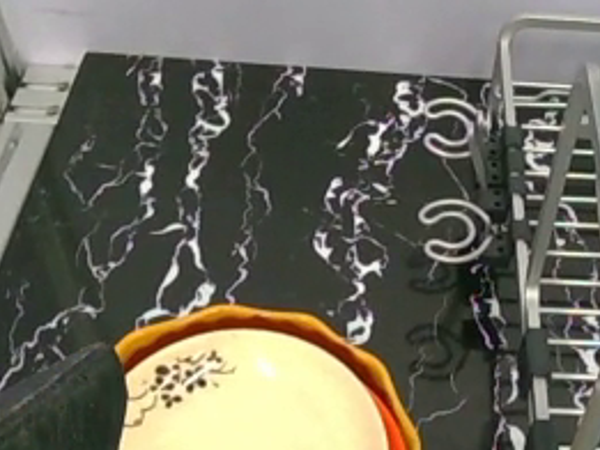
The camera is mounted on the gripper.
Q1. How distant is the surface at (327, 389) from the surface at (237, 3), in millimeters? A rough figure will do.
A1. 366 millimetres

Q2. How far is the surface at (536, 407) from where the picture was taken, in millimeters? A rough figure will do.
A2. 446 millimetres

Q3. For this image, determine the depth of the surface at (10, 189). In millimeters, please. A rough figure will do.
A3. 686 millimetres

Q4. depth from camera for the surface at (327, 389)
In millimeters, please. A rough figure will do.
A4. 475 millimetres

